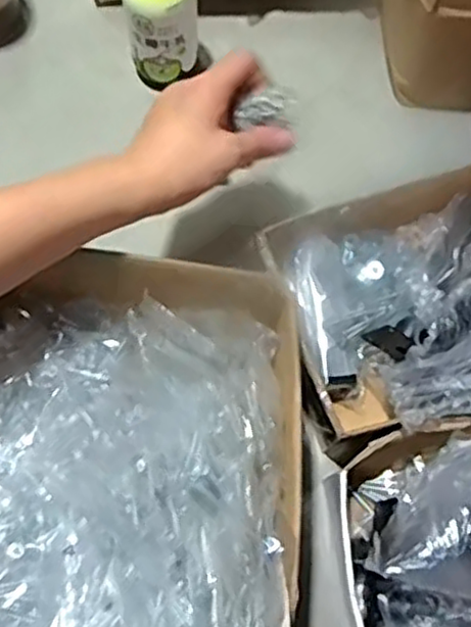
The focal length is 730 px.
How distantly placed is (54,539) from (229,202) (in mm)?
330

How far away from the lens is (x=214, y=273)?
507mm

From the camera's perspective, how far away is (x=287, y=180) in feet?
2.266

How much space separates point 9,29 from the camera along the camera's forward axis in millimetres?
690

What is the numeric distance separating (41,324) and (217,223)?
0.198 m

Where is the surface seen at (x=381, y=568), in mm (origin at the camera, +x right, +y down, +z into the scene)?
(90, 158, 447)

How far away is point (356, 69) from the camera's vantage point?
688 millimetres

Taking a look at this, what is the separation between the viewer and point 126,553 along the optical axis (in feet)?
1.480

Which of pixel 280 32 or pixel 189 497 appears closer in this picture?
pixel 189 497

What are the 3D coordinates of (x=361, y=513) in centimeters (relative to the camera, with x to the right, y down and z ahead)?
(9.7, 15.4, 55.9)

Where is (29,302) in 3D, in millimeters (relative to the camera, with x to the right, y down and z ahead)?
(-155, -8, 548)

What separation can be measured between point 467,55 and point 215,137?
0.865 ft

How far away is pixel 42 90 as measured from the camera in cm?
68.8

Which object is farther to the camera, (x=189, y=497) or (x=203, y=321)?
(x=203, y=321)

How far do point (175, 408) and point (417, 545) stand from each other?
178 millimetres

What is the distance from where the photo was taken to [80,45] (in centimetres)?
69.5

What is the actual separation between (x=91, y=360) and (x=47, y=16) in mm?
355

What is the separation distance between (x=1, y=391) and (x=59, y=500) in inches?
3.64

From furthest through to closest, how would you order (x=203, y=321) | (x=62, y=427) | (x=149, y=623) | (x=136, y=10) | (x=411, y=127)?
(x=411, y=127) → (x=136, y=10) → (x=203, y=321) → (x=62, y=427) → (x=149, y=623)

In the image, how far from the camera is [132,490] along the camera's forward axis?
0.461 metres

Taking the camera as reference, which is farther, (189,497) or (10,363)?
(10,363)

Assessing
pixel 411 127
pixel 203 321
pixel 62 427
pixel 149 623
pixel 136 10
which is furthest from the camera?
pixel 411 127

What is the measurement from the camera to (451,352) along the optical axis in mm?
522
